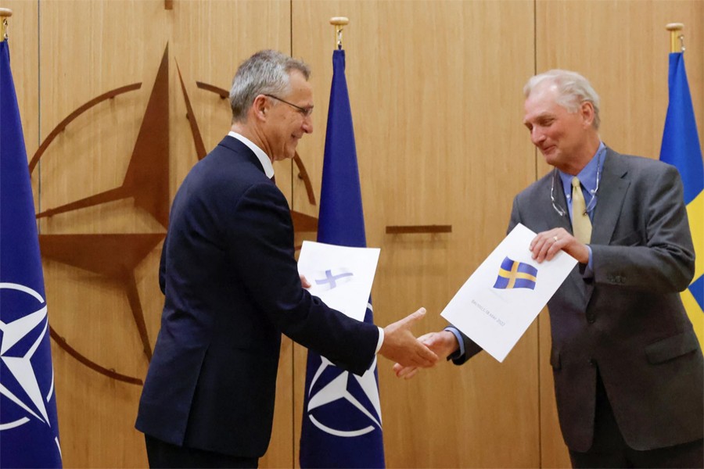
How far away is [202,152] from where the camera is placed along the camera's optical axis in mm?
3691

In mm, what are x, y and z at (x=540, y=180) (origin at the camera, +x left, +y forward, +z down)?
(-693, 2693, -197)

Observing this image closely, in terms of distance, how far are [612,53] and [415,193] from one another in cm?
133

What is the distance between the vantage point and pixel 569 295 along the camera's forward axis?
2.47 meters

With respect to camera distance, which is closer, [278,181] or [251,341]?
[251,341]

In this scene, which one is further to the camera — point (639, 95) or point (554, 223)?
point (639, 95)

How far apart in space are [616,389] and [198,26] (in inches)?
104

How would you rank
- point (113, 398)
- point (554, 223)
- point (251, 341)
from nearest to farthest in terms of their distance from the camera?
point (251, 341) < point (554, 223) < point (113, 398)

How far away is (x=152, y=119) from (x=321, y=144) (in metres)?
0.86

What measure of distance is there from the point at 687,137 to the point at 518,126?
2.80 feet

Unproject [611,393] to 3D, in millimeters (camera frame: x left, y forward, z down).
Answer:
(-832, 2355, 511)

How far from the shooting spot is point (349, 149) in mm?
3266

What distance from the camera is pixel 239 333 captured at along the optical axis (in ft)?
6.46

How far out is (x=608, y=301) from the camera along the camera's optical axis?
2389mm

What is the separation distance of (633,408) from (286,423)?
1957 millimetres

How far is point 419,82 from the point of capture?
153 inches

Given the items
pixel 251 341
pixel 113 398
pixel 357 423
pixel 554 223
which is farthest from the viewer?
pixel 113 398

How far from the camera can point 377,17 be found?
3.87m

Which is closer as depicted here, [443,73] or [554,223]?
[554,223]

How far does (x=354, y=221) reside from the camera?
322 cm

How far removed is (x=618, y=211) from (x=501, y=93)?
5.48 feet

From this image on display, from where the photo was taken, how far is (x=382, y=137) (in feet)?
12.7

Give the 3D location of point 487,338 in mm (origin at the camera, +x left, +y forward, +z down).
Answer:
(-438, 2371, 335)
